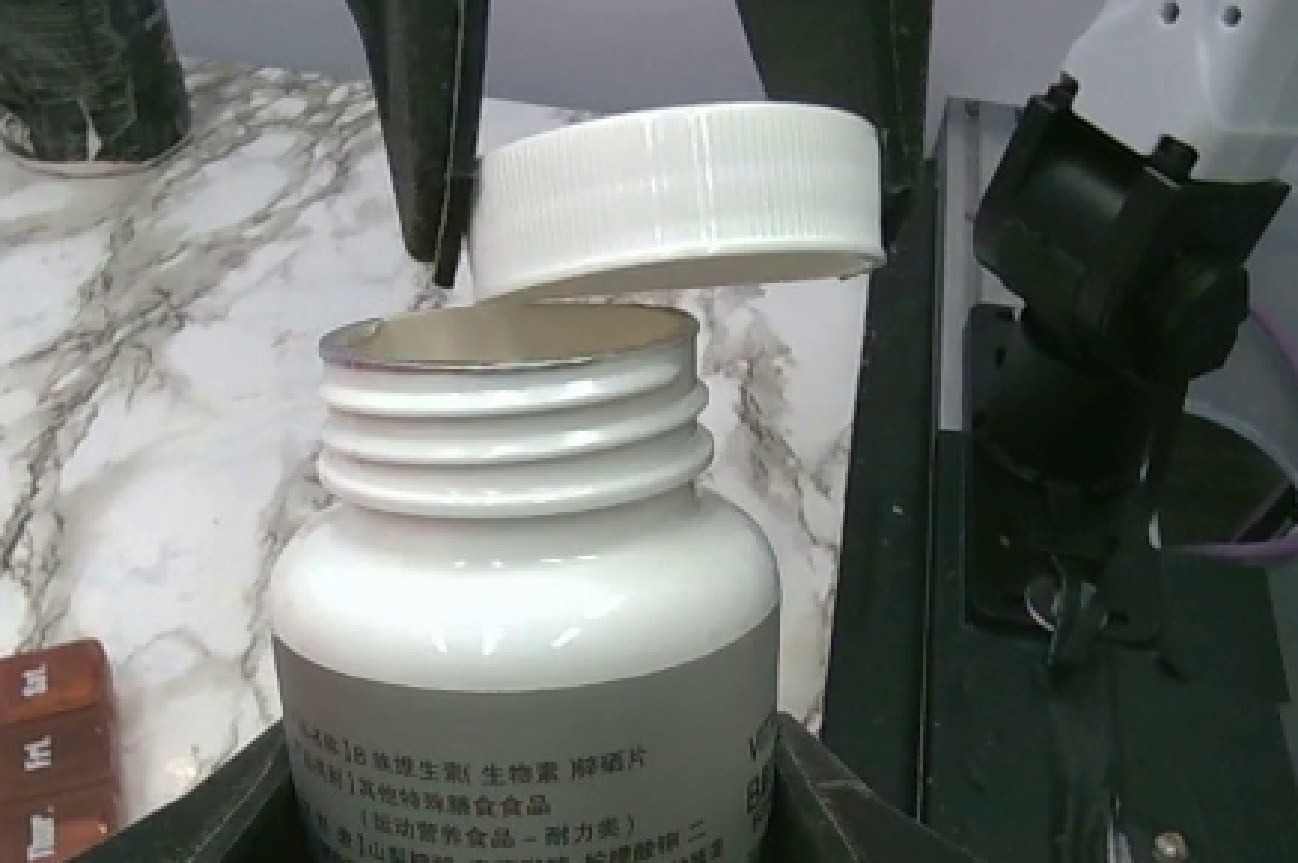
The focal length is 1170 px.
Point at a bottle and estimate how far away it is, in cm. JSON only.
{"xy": [528, 620], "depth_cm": 9.4}
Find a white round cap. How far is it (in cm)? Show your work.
Pixel: (727, 194)
Endpoints: (473, 213), (880, 183)
Size in pixels = sqrt((880 - 473)**2 + (213 - 183)**2) = 408 px
Real size ~ 3.5 cm
Depth = focal length * real size / size in pixels = 1170 * 3.5 / 408 = 10.0 cm
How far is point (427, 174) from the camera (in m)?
0.102
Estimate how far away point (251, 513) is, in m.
0.452
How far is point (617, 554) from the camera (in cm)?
9.8
